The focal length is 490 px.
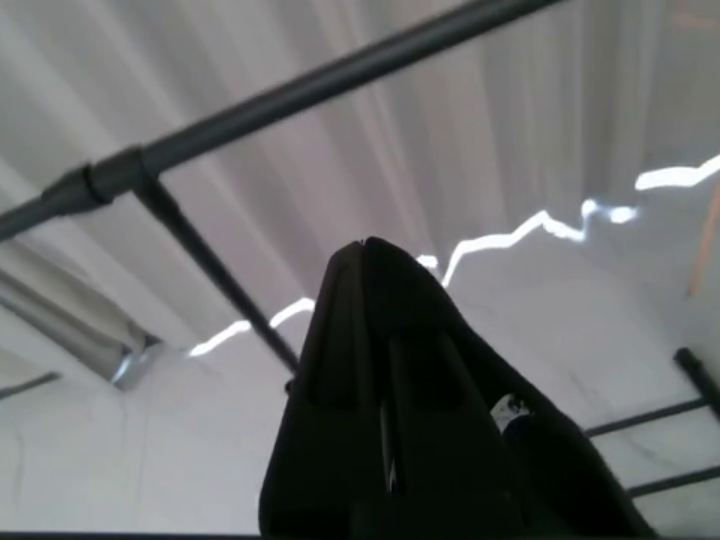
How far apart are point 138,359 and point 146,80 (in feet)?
3.597

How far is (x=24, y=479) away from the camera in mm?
1593

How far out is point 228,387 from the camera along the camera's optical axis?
156.9cm

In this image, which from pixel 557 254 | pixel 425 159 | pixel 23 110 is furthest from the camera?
pixel 557 254

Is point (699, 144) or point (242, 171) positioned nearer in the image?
point (242, 171)

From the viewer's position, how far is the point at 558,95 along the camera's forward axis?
119.9cm

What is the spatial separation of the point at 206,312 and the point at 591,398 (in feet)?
3.864

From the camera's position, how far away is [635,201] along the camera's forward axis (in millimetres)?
1515

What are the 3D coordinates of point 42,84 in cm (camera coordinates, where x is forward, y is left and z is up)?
(97.6, 66.9, 39.2)

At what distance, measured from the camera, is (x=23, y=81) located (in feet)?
3.160

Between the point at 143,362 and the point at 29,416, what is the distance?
505 millimetres

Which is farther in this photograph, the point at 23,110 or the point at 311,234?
the point at 311,234

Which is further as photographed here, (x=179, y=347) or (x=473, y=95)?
(x=179, y=347)

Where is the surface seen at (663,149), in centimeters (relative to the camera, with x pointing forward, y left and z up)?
(141.1, -84.3, 33.6)

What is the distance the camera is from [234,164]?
1.198m

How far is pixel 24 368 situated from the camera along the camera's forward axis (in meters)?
1.716

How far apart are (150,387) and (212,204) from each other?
77.1 centimetres

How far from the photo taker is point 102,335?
1.624 m

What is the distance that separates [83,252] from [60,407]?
76.0 centimetres

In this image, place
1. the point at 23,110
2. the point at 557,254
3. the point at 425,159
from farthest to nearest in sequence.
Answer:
the point at 557,254, the point at 425,159, the point at 23,110

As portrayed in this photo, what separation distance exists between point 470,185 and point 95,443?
148.1cm

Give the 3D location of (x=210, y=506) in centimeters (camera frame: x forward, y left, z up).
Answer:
(135.6, 42.6, -67.7)

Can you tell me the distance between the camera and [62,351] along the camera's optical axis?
1.530 meters
